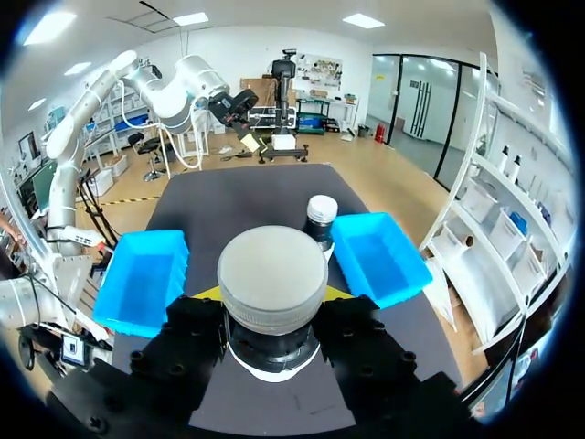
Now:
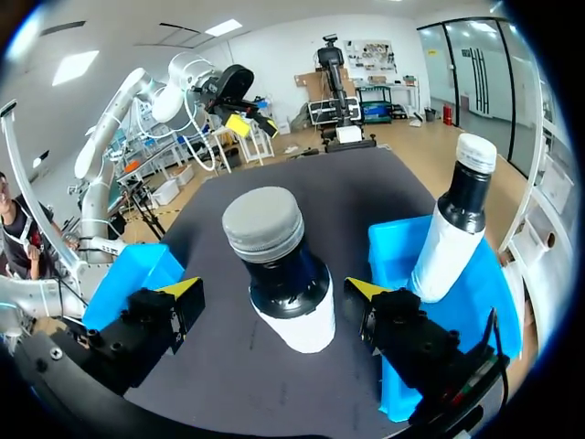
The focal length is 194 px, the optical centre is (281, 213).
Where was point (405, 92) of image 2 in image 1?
[343, 109]
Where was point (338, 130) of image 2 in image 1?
[274, 137]
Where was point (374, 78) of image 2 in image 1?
[316, 92]
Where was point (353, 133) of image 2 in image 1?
[288, 141]
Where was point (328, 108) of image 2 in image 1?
[266, 114]
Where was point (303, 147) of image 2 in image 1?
[236, 149]
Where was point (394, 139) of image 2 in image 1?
[326, 151]
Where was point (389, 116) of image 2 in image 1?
[323, 128]
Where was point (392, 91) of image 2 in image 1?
[331, 106]
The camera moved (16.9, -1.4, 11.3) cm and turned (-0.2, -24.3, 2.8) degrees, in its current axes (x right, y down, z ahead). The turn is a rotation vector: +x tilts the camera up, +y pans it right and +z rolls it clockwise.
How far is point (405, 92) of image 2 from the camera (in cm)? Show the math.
Match in image 1: (343, 109)
Lens distortion: too large to triangulate
Estimated depth ≈ 289.0 cm
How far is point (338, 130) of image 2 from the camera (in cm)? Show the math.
Match in image 1: (274, 137)
Lens distortion: too large to triangulate
Estimated depth ≈ 215.2 cm
